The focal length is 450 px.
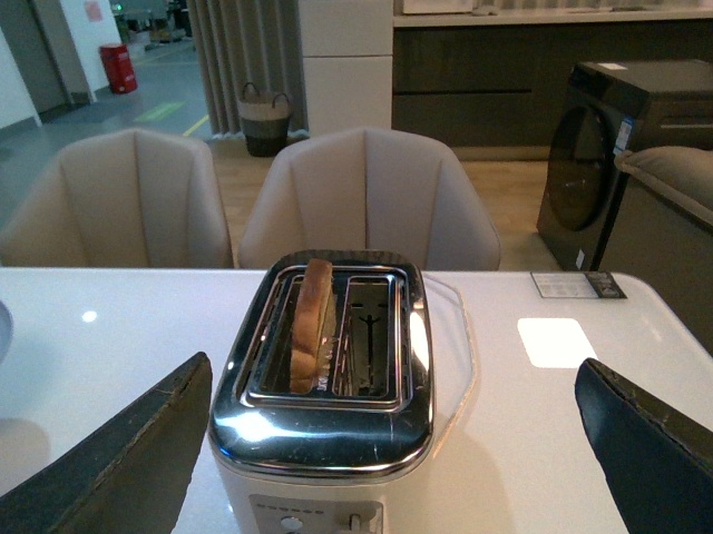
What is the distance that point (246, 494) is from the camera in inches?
11.14

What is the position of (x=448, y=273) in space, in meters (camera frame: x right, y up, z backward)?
(0.163, -0.001, -0.792)

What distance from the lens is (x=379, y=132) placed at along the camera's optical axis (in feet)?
2.934

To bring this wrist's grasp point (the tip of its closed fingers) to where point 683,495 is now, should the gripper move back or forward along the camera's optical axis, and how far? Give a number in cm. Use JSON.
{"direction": "back", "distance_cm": 2.8}

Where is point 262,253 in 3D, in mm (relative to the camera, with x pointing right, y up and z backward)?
(-179, 36, -839)

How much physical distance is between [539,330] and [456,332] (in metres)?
0.125

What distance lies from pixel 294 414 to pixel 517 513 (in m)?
0.279

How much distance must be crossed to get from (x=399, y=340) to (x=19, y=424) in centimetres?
48.0

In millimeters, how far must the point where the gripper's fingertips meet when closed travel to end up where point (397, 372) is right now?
222

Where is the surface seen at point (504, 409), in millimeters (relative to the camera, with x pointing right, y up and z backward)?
(176, -165, -530)

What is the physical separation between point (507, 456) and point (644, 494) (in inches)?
17.46

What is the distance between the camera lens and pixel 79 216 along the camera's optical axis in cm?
96.4

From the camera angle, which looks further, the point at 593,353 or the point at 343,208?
the point at 343,208

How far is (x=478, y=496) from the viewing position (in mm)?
442

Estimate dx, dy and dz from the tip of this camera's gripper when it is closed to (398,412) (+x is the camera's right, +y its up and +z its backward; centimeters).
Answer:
(1.9, -6.9, -18.9)

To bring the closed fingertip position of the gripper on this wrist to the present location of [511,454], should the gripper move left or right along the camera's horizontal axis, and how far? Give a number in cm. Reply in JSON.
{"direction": "right", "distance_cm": 16.1}

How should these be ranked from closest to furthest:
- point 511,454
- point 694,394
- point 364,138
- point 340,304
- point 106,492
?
point 106,492 → point 340,304 → point 511,454 → point 694,394 → point 364,138

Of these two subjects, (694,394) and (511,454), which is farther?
(694,394)

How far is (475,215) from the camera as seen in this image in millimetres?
845

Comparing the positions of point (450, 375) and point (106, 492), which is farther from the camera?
point (450, 375)

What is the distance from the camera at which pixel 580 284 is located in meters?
0.742

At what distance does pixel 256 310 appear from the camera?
386 mm

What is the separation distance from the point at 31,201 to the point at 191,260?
341 millimetres

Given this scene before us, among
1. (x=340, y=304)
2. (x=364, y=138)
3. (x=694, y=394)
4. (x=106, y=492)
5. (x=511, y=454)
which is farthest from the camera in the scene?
(x=364, y=138)

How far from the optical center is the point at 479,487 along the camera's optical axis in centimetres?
44.9

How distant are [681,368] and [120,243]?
105.9cm

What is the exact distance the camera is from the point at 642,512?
0.265 feet
